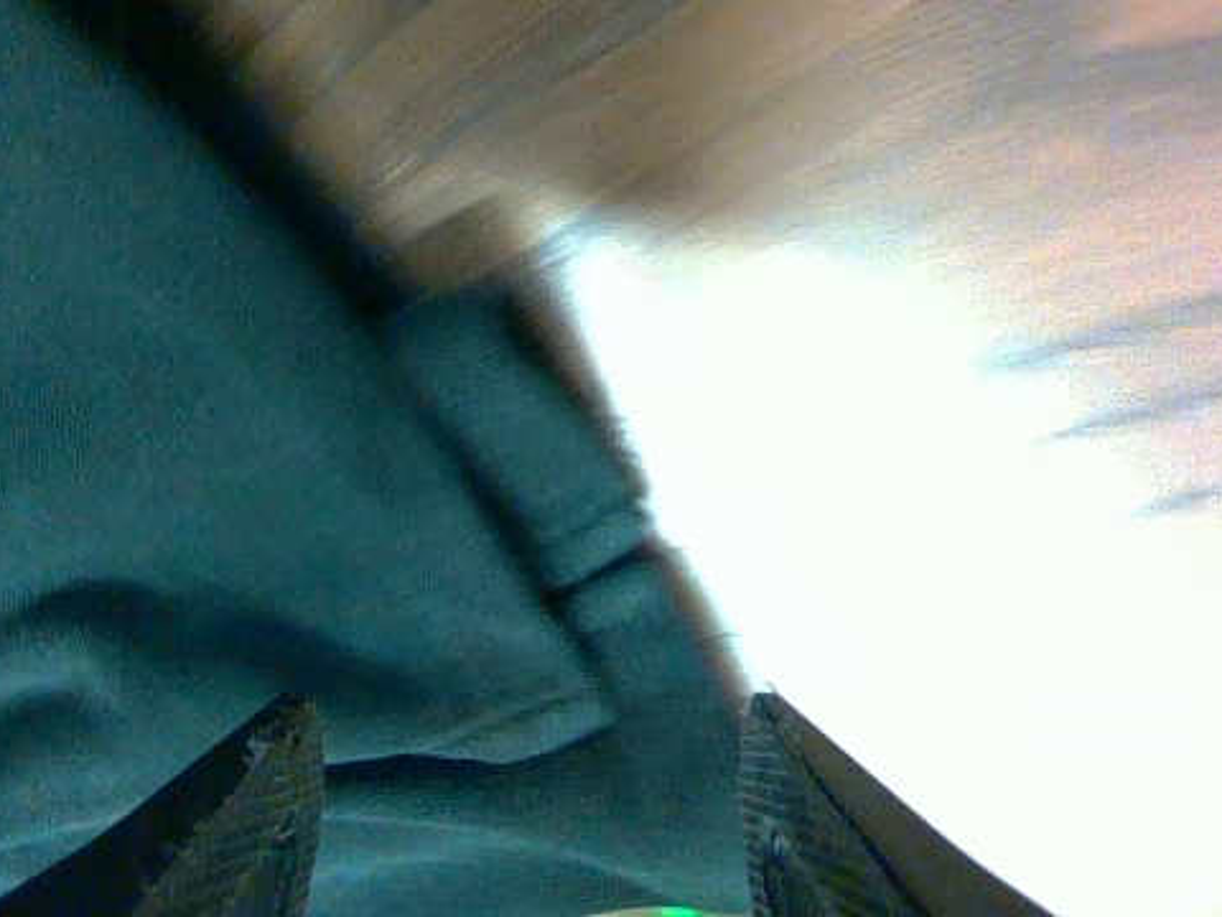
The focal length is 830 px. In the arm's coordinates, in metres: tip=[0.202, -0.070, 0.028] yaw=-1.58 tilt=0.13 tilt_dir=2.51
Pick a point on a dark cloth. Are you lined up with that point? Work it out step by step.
Dark cloth: at (136, 497)
Where the gripper would land: (553, 535)
Error right in the image ≈ -0.068 m
Error up in the image ≈ 0.004 m
Image right, in the arm's axes = (cos(yaw), sin(yaw)) = (cos(-1.58), sin(-1.58)) = (-0.009, -1.000)
Image up, in the arm's axes = (-sin(yaw), cos(yaw)) = (1.000, -0.009)
Move = error right × image right + error up × image up = -0.068 × (-0.009, -1.000) + 0.004 × (1.000, -0.009) = (0.005, 0.068) m
Goal = tip + move = (0.202, -0.070) + (0.005, 0.068) = (0.207, -0.002) m
Distance to move = √(0.005² + 0.068²) = 0.068 m
Lined up (within 0.02 m)? 0.068 ≥ 0.02, so no
